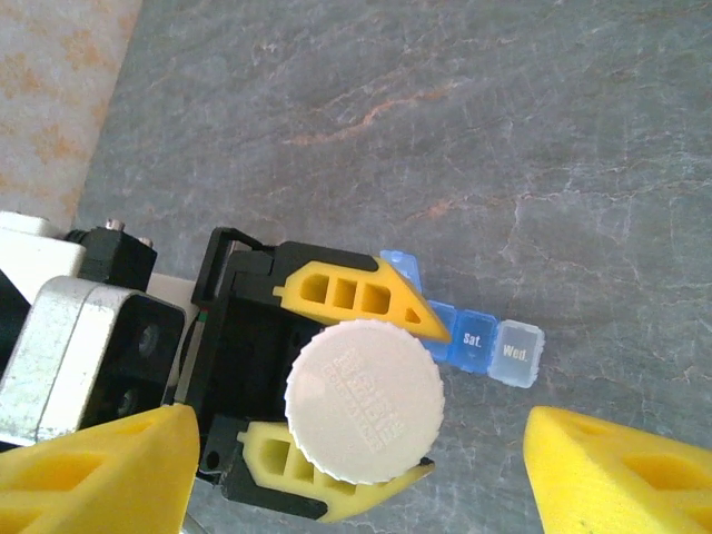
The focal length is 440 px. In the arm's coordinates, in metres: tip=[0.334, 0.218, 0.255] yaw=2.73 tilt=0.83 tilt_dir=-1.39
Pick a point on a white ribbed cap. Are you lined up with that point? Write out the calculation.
White ribbed cap: pixel (364, 399)
Going straight down, the gripper lands at: (396, 417)
Error right in the picture ≈ -0.007 m
Error up in the picture ≈ 0.004 m
Picture right, in the arm's axes = (cos(yaw), sin(yaw)) = (cos(2.73), sin(2.73)) = (-0.916, 0.400)
Picture up, in the arm's axes = (-sin(yaw), cos(yaw)) = (-0.400, -0.916)
Move = error right × picture right + error up × picture up = -0.007 × (-0.916, 0.400) + 0.004 × (-0.400, -0.916) = (0.005, -0.006) m
Target = tip + move = (0.334, 0.218) + (0.005, -0.006) = (0.339, 0.212) m
Length of the move = √(0.005² + (-0.006)²) = 0.008 m
Lined up (within 0.02 m)? 0.008 < 0.02, so yes
